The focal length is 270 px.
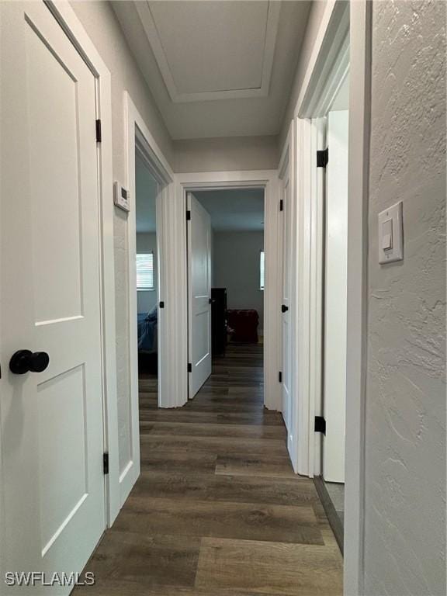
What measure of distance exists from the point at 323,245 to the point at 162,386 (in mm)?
1845

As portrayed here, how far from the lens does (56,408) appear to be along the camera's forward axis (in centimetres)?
93

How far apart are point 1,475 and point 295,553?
1128 mm

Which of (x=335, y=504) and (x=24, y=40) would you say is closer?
(x=24, y=40)

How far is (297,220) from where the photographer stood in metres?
1.59

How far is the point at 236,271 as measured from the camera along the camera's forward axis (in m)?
6.43

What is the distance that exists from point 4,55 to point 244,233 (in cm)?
585

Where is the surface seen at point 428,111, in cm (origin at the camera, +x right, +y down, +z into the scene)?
(36, -33, 47)

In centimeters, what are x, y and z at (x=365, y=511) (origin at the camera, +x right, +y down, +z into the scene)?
(38, 56, 71)

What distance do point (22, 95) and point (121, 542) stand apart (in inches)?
66.0

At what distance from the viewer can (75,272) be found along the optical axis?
104 cm

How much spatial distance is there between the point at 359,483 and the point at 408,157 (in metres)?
0.81

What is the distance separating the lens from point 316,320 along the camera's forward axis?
1.53 metres

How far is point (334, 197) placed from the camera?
1.49 metres

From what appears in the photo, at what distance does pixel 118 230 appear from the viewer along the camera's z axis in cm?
139

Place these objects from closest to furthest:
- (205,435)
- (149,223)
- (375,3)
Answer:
(375,3) < (205,435) < (149,223)

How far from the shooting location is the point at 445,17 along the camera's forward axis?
1.40 feet

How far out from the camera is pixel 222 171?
2.46 m

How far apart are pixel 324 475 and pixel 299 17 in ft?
7.93

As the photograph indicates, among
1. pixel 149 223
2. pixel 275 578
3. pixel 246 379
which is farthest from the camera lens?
pixel 149 223

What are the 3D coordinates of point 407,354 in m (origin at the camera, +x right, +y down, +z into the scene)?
(0.37, 0.11, 0.54)

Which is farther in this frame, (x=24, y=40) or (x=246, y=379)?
(x=246, y=379)

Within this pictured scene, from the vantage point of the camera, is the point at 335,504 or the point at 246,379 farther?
the point at 246,379
